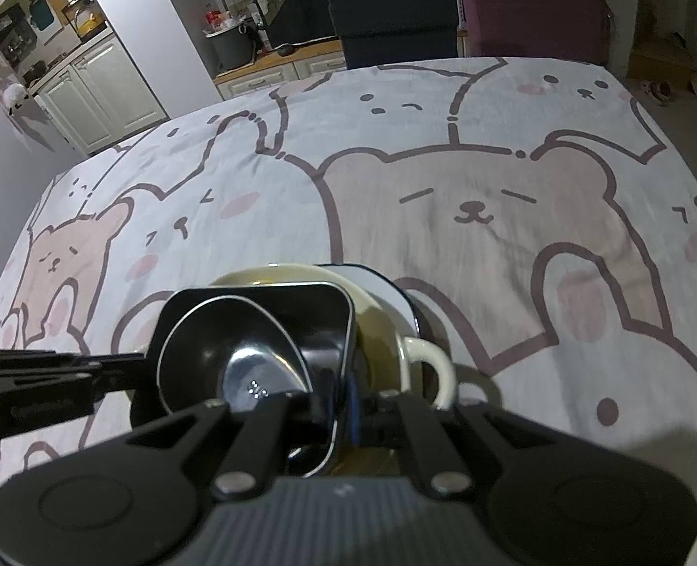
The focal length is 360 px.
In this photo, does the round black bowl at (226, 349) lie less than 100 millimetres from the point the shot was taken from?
No
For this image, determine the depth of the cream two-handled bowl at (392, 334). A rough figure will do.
It's about 210 millimetres away.
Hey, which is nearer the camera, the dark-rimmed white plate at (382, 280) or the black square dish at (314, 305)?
It's the black square dish.
